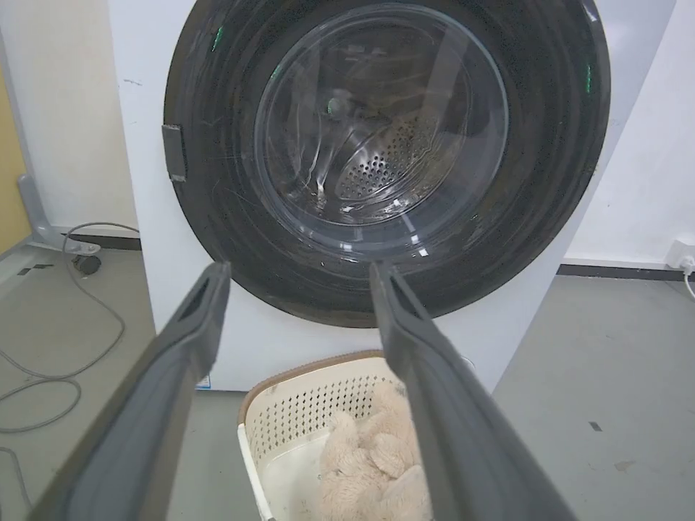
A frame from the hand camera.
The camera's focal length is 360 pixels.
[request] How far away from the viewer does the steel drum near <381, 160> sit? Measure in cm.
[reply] 48.9 cm
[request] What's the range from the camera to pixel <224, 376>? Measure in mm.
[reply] 604 mm
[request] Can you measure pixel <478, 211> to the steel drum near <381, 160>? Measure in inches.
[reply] 5.8 in
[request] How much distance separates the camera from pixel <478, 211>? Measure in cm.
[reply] 49.7 cm
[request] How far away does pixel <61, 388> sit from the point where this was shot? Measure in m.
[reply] 0.604 m
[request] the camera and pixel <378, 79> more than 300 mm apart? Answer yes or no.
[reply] Yes
